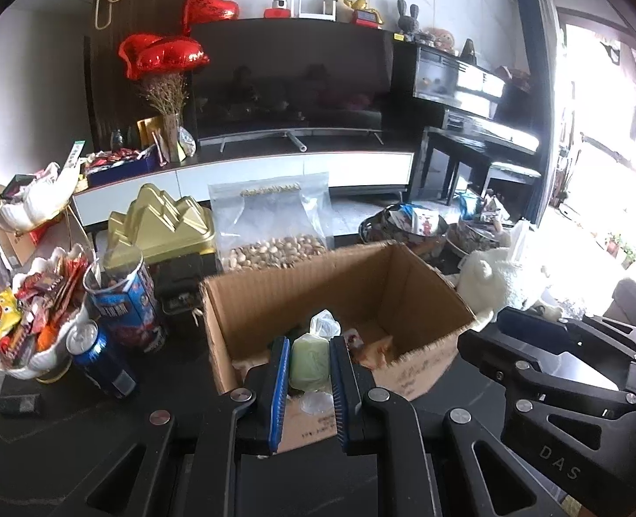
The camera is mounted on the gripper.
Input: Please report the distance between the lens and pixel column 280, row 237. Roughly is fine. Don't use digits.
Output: forty-eight centimetres
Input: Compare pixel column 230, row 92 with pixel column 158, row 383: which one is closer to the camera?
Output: pixel column 158, row 383
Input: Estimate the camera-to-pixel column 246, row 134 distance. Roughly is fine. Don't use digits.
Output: one hundred forty-one centimetres
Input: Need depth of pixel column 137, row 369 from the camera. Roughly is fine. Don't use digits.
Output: thirty-one centimetres
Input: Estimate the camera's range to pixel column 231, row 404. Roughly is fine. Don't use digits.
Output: seven centimetres
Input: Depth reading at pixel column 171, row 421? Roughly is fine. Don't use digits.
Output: six centimetres
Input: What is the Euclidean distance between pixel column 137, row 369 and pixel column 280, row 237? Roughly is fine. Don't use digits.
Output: thirty-three centimetres
